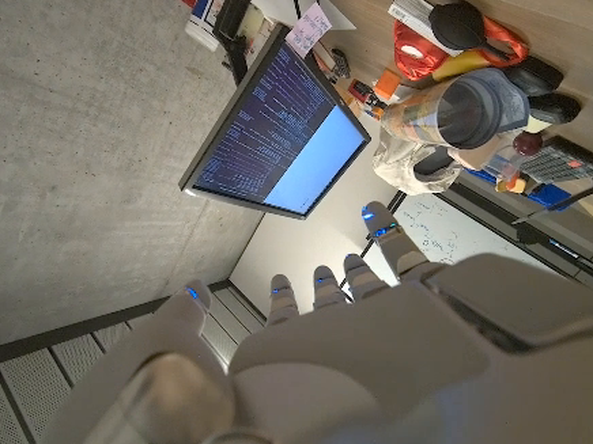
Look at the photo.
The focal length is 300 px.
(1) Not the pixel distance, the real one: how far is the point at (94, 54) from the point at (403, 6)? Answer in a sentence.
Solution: A straight line from the point at (94, 54) to the point at (403, 6) would be 0.899 metres long.
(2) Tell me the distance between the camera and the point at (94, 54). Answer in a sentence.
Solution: The estimated depth of the point at (94, 54) from the camera is 0.894 metres.
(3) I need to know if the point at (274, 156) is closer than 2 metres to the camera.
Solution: yes
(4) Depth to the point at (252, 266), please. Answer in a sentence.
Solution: In camera coordinates, the point at (252, 266) has a depth of 2.638 metres.
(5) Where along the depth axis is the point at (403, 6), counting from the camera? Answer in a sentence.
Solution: The picture puts the point at (403, 6) at a depth of 0.533 metres.
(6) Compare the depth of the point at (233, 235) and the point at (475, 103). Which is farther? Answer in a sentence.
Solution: In terms of distance to the camera, between the point at (233, 235) and the point at (475, 103) the larger belongs to the point at (233, 235).
